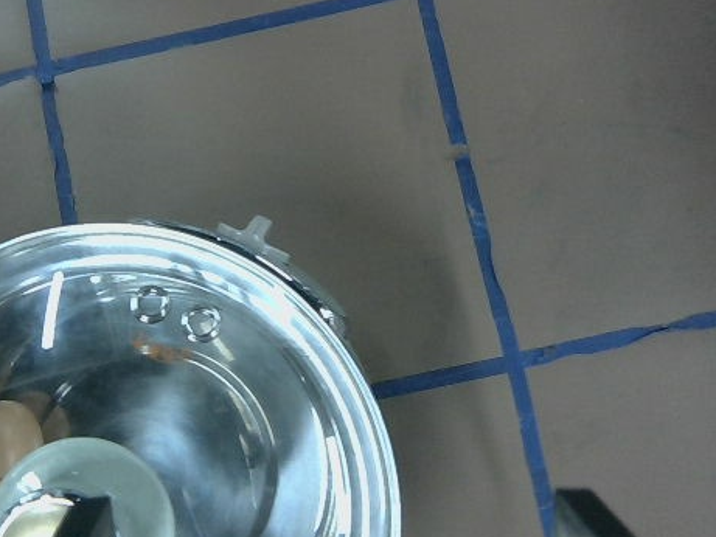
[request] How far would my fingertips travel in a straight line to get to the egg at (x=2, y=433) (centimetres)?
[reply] It measures 25.0 cm.
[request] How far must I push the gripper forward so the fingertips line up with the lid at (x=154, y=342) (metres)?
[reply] 0.213 m from the fingertips.
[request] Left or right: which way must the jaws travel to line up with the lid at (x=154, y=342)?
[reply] I'm going with left.
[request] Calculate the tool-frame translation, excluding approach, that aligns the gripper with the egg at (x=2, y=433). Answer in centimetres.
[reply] You'd move 14.7 cm left and 5.6 cm down.
